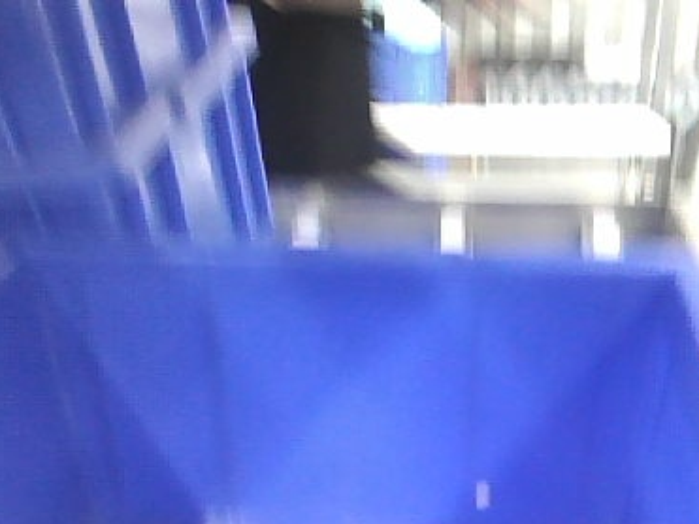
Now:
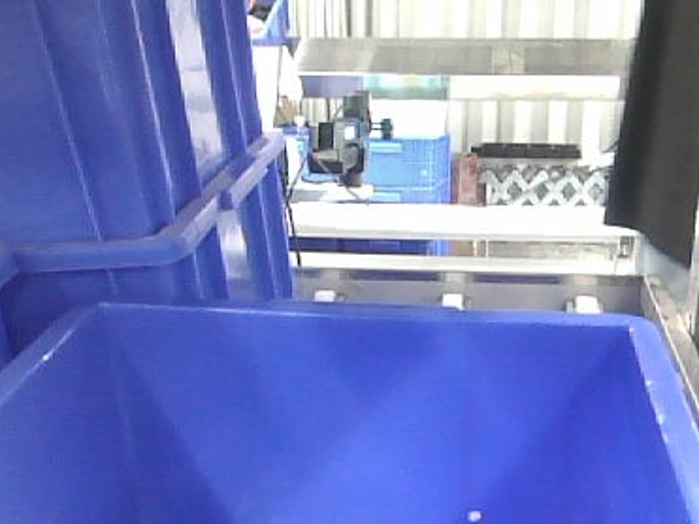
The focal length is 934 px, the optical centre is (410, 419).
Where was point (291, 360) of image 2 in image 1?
[259, 316]
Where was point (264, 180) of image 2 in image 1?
[231, 90]
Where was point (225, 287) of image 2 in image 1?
[183, 217]
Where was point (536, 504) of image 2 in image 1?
[556, 482]
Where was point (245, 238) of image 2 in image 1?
[208, 159]
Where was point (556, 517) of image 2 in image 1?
[580, 497]
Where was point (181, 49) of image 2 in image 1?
out of view
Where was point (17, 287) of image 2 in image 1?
out of view
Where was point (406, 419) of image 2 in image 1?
[401, 385]
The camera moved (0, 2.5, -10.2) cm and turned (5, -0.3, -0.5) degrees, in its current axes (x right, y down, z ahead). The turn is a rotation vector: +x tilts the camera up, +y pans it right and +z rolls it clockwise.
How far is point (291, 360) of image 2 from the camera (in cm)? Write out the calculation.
Match in image 1: (259, 316)
Lens distortion: small
Without the rotation = (259, 316) rotated by (-5, 0.3, 0.5) degrees = (265, 397)
Parallax in y = 397 − 360 = 37 px
Pixels from centre = 397 − 419 = -22 px
Depth = (focal length × move down − pixels from centre × move ahead) / parallax = (934 × 2.5 − (-22) × (-10.2)) / 37 = (2335 − 224.4) / 37 = 2110.6 / 37 = 57.0 cm
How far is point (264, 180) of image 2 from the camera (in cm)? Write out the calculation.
Match in image 1: (231, 90)
Lens distortion: small
Without the rotation = (231, 90) rotated by (-5, 0.3, 0.5) degrees = (243, 178)
Parallax in x = 243 − 264 = -21 px
Pixels from centre = 243 − 410 = -167 px
Depth = (focal length × move right − pixels from centre × move ahead) / parallax = (934 × 0 − (-167) × (-10.2)) / (-21) = (0 − 1703.4) / (-21) = -1703.4 / (-21) = 81.1 cm
